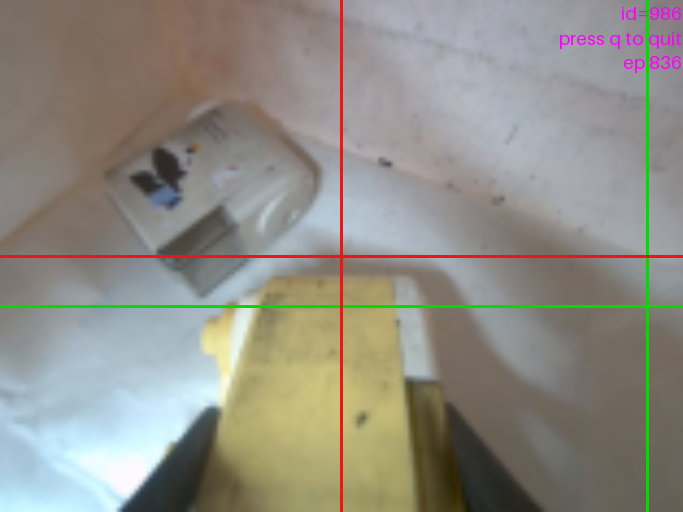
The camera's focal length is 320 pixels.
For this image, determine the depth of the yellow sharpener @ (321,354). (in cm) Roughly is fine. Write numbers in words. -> Nine centimetres.
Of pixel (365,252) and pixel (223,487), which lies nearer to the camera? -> Pixel (223,487).
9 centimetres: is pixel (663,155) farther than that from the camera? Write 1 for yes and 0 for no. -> 1
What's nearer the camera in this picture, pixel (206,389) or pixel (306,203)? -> Pixel (206,389).
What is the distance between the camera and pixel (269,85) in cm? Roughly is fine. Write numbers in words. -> Nineteen centimetres.
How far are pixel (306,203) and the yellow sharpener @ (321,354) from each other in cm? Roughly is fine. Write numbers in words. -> Ten centimetres.
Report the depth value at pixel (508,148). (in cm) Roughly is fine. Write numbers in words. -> Eighteen centimetres.
